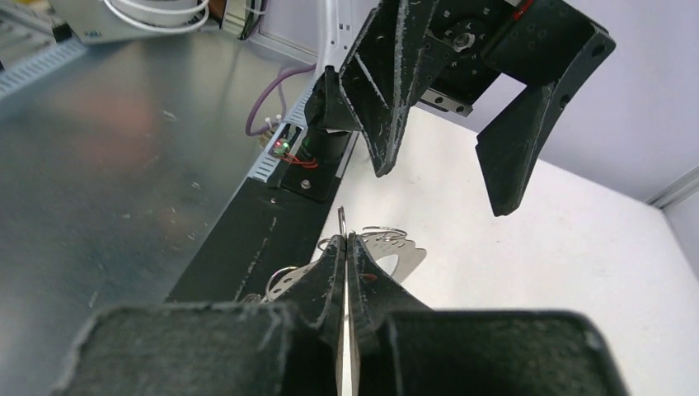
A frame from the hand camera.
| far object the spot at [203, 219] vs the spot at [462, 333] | The spot at [203, 219]. |
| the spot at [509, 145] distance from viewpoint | 219 millimeters. |
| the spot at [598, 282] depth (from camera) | 583 millimeters. |
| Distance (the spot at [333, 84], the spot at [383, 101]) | 284 millimeters. |
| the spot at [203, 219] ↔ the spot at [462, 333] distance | 451 millimeters. |
